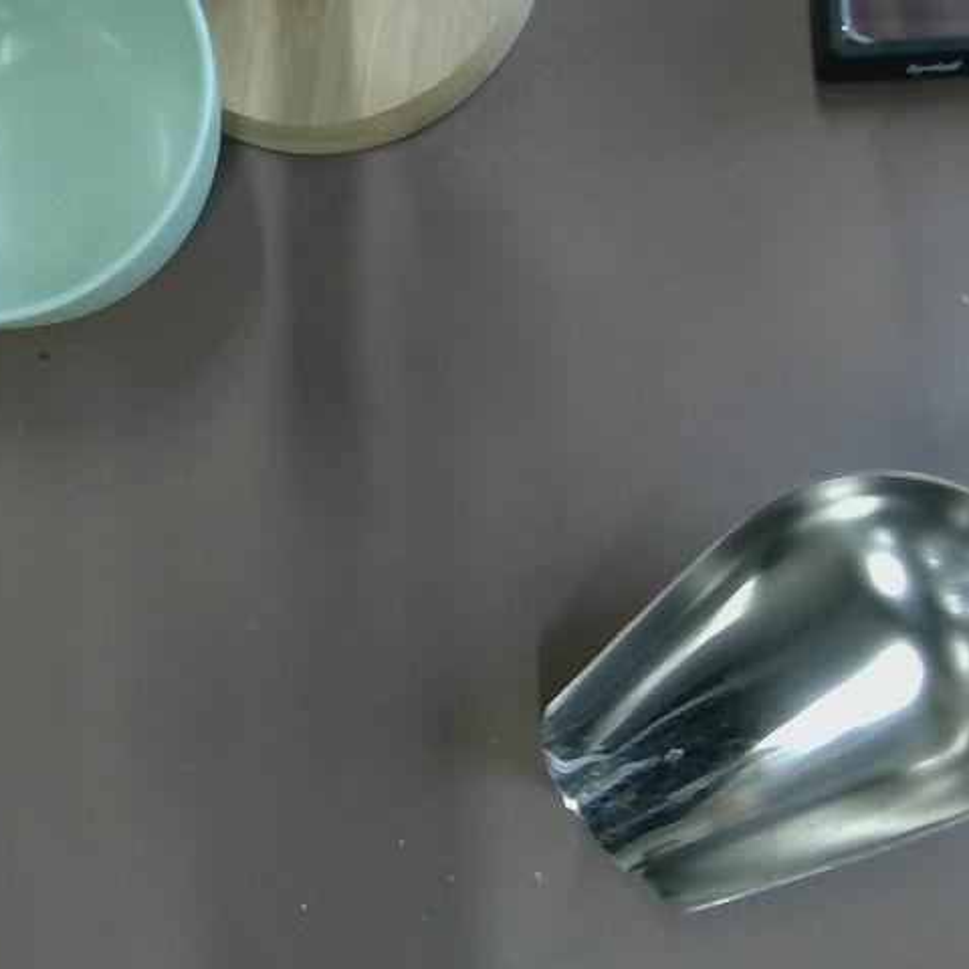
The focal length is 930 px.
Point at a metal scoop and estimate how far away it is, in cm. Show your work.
Location: (846, 681)
Opposite edges: (767, 506), (885, 848)
Apparent span = √((885 − 767)² + (848 − 506)²) = 362 px
Actual span ≈ 10.3 cm
Depth = focal length × actual span ÷ apparent span = 930 × 10.3 ÷ 362 = 26.5 cm
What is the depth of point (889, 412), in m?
0.293
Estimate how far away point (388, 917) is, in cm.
29.6
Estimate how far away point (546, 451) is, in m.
0.302
